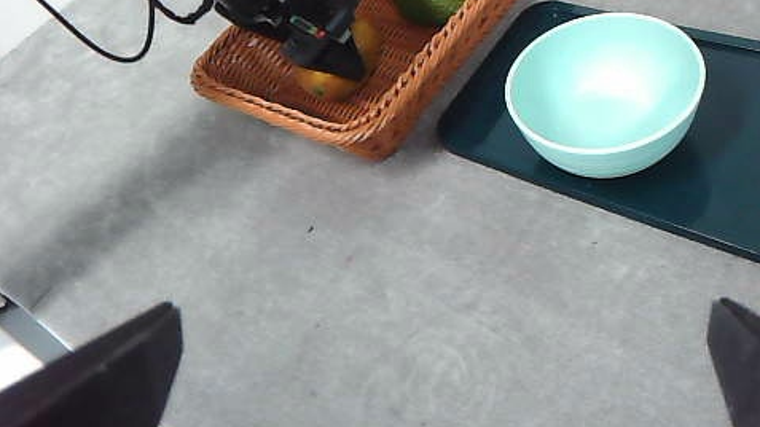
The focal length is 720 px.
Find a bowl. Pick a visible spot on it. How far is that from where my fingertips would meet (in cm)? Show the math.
Where the fingertips would meet: at (450, 323), depth: about 12.3 cm
Bowl: at (603, 90), depth: about 49.1 cm
Ahead = object depth - fingertip depth = 49.1 - 12.3 = 36.8 cm
Right of the fingertips: about 10.7 cm
Down from the fingertips: about -7.1 cm
Straight-line distance = sqrt(ahead^2 + right^2 + down^2) = sqrt(36.8^2 + 10.7^2 + (-7.1)^2) = 39.0 cm
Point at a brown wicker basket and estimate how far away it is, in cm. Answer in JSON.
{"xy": [242, 72], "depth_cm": 57.9}
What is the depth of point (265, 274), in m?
0.487
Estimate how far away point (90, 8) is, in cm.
78.2
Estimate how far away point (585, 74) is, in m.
0.491
